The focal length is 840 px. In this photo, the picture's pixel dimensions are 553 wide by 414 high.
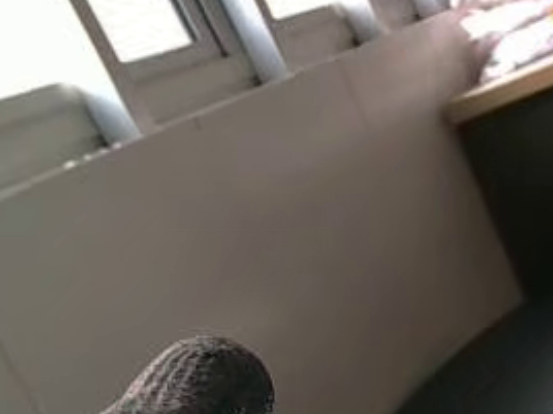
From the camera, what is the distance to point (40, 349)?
407mm

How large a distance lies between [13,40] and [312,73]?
21.3cm

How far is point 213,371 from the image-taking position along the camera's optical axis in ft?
0.307

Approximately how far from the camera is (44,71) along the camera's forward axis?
23.32 inches

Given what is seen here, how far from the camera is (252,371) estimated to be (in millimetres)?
102

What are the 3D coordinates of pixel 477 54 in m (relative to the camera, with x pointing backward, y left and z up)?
(-0.892, -0.213, 0.163)

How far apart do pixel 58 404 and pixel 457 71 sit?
60.1cm

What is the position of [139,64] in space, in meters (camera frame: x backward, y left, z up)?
(-0.661, 0.099, 0.103)

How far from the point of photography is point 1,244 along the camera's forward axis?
1.350ft

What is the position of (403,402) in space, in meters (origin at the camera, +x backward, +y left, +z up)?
(-0.599, -0.091, -0.143)

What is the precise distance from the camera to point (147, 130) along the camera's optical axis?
1.923 feet

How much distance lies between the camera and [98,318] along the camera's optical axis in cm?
43.7

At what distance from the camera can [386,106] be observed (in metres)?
0.760

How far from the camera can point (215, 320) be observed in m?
0.498
